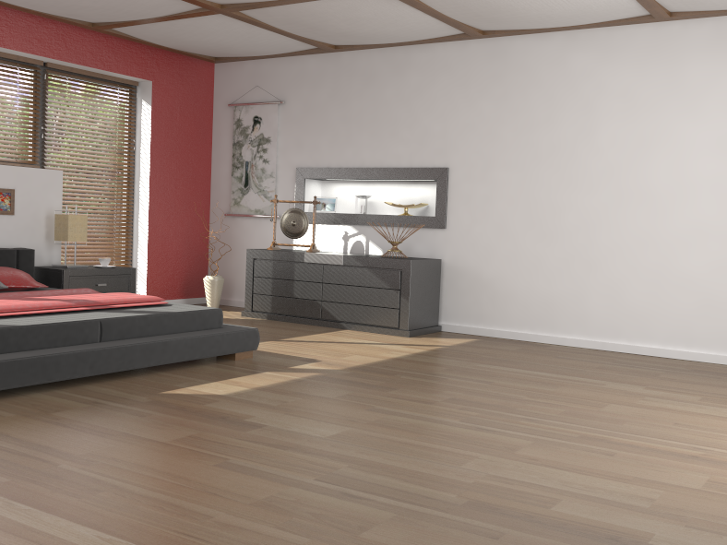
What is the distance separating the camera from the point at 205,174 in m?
8.22

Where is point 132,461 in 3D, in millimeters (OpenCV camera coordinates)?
(-808, 662, 2887)

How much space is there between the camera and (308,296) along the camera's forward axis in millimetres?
6943

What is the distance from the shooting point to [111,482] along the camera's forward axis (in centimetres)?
265

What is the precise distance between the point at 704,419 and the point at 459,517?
199 cm

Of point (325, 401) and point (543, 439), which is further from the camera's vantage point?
point (325, 401)

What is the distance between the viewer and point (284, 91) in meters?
7.75

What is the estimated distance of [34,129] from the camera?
681cm

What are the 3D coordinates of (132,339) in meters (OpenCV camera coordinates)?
(-1.25, 0.36, 4.46)

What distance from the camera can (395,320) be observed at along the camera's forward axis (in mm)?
6472

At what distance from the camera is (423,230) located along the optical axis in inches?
274

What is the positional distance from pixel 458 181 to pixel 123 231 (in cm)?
317

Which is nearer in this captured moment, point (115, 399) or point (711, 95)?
point (115, 399)

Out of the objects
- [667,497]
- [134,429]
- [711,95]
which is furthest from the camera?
[711,95]

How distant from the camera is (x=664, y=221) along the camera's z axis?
19.2 ft

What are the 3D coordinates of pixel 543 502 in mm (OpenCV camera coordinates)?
(578, 736, 2608)

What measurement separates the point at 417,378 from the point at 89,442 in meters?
2.05

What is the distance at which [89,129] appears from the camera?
733cm

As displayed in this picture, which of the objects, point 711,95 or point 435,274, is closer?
point 711,95

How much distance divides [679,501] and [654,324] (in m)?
3.43

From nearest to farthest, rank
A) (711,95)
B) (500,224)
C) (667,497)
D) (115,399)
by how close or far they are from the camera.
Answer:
1. (667,497)
2. (115,399)
3. (711,95)
4. (500,224)

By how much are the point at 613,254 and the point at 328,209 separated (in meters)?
2.73

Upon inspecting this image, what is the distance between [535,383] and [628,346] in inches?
64.8
